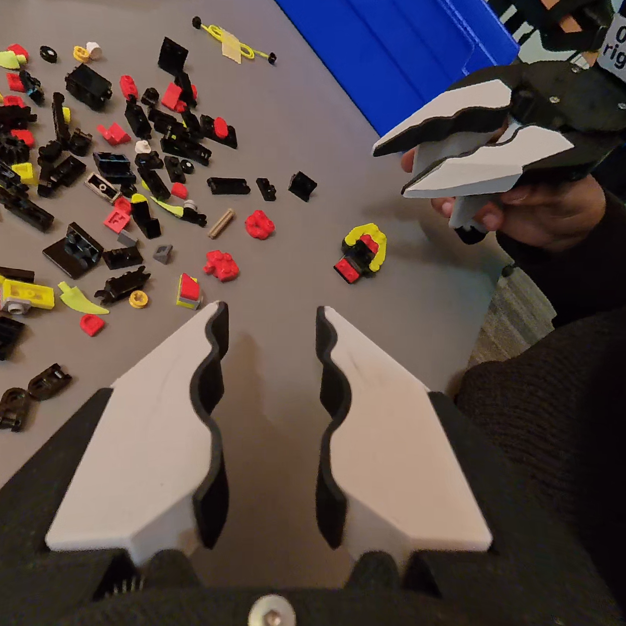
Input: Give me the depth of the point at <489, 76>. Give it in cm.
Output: That's 28.3cm.
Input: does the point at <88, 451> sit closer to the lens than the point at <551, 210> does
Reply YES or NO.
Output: YES
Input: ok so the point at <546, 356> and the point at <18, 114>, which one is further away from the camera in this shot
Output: My answer is the point at <546, 356>.
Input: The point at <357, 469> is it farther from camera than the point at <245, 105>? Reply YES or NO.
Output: NO
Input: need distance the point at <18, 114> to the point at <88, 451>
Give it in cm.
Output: I get 17.8cm.
